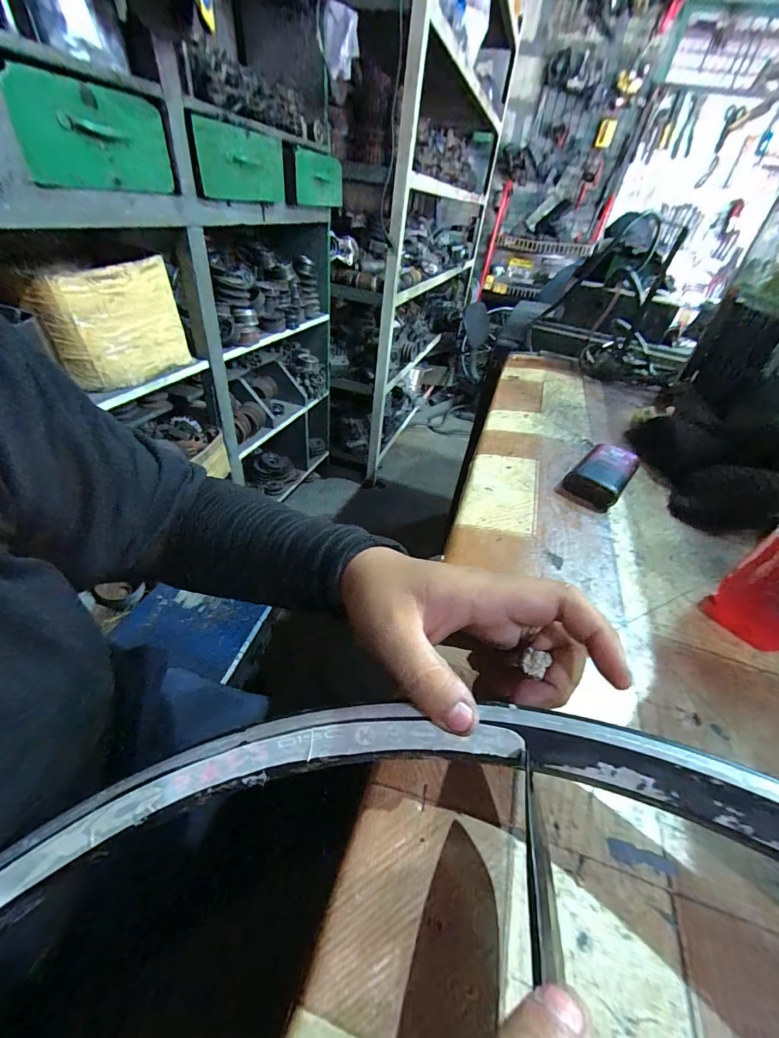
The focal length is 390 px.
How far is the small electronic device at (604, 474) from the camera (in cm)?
37.9
